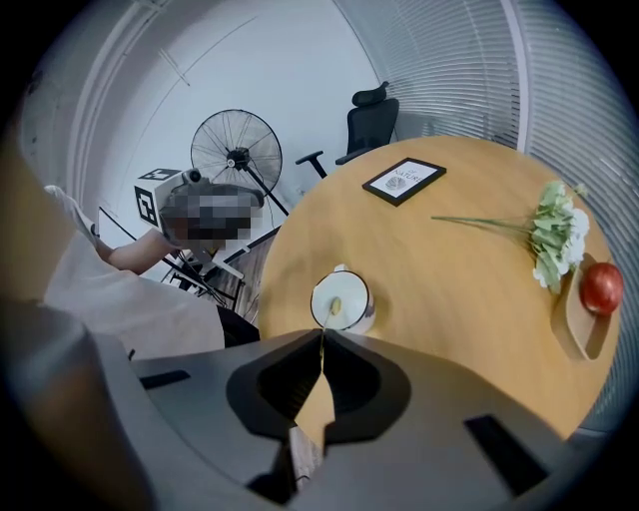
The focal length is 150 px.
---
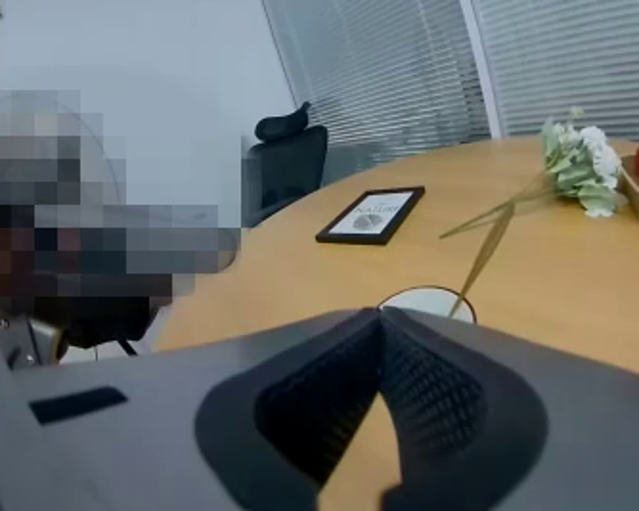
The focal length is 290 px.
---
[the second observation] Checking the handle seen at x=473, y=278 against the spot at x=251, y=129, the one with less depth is the handle seen at x=473, y=278.
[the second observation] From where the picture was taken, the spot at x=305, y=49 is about 1159 mm away.
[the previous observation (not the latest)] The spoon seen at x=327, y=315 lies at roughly 170 mm from the camera.
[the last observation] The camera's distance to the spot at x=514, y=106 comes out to 610 mm.
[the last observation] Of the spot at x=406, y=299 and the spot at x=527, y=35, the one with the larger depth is the spot at x=527, y=35.
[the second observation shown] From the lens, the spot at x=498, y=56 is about 555 mm away.
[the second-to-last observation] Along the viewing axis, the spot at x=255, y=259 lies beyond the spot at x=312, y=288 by 1723 mm.
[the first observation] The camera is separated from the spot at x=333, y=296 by 180 mm.
